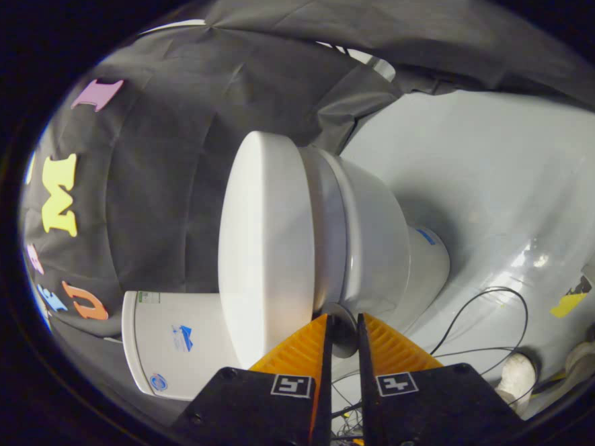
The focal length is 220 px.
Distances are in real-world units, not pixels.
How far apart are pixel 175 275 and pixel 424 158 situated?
130.0 cm

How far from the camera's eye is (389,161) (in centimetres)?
61.9

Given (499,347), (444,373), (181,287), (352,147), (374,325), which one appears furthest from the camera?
(181,287)

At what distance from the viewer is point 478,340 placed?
0.262 m

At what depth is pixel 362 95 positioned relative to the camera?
0.729 metres

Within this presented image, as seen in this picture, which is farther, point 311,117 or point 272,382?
point 311,117

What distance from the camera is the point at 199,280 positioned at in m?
1.161

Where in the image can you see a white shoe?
(518,377)

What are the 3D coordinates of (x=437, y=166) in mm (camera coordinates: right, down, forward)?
(353, -178, 459)

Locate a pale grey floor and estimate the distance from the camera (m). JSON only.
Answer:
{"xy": [513, 188], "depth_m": 0.270}

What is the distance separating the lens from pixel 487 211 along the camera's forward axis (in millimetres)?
330

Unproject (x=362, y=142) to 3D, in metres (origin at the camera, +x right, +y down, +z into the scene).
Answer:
(0.238, -0.364, 0.765)

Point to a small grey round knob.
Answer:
(341, 330)

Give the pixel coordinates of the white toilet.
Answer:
(374,248)

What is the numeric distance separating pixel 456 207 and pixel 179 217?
3.506 feet

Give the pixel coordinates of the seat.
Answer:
[329, 221]

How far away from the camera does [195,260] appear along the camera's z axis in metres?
1.086

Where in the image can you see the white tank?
(178, 342)

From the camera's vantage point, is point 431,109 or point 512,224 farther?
point 431,109

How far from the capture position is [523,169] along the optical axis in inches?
9.66

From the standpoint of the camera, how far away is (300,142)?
0.932 metres

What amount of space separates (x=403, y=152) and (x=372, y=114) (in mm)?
301

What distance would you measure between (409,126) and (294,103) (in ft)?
1.597
